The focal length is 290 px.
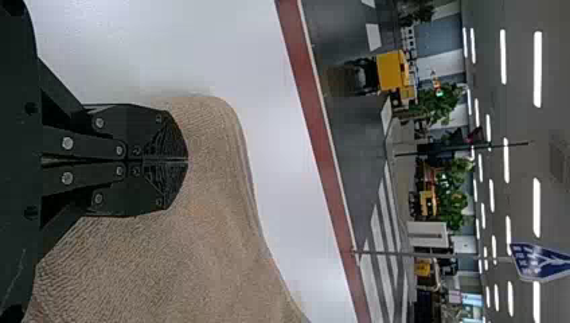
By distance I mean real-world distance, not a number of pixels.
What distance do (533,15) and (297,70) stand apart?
16.487 feet

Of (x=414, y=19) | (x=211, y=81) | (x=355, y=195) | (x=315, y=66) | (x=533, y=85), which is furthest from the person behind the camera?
(x=414, y=19)

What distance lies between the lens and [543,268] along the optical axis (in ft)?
8.051

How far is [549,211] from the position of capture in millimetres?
5029

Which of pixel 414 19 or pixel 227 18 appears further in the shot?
pixel 414 19

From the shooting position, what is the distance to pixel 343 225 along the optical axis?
339.6cm

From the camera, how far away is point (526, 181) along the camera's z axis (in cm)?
613.4

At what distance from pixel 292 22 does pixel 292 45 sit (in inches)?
8.98

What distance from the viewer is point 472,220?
40.400 ft

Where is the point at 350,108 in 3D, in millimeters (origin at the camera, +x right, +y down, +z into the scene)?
(937, -748, 4198)

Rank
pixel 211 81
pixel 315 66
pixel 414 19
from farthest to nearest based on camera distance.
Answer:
pixel 414 19 > pixel 315 66 > pixel 211 81

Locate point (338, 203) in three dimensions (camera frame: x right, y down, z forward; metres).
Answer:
(0.602, 0.497, 3.321)

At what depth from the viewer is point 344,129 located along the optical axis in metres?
3.863

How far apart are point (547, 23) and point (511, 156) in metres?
3.591

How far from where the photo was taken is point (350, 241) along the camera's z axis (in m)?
3.550

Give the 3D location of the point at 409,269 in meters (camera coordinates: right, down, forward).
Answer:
(3.139, 2.772, 7.320)

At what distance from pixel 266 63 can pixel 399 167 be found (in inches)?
318.37

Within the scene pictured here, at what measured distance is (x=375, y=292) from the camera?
4.276 metres

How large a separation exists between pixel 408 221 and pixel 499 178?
3036 mm

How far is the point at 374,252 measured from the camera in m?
3.250

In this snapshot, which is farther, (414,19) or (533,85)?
(414,19)

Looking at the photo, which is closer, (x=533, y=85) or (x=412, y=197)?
(x=533, y=85)

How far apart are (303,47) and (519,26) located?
5.370 m
